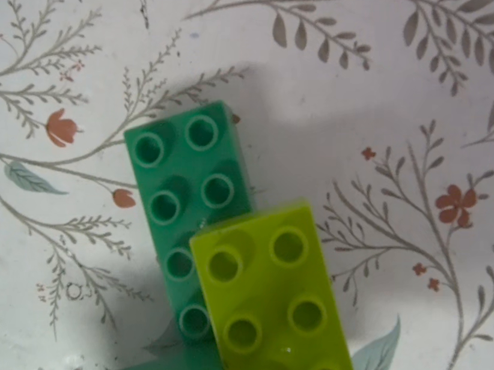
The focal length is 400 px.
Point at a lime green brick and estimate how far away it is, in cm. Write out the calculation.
Position in the image: (261, 266)
Edges: (223, 362), (343, 331)
Size in the image = sqrt((343 - 223)^2 + (362 - 331)^2) = 124 px
Actual size ≈ 3.0 cm
Depth = focal length * actual size / size in the image = 400 * 3.0 / 124 = 9.7 cm
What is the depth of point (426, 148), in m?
0.134
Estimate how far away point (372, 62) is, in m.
0.134
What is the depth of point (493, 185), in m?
0.133
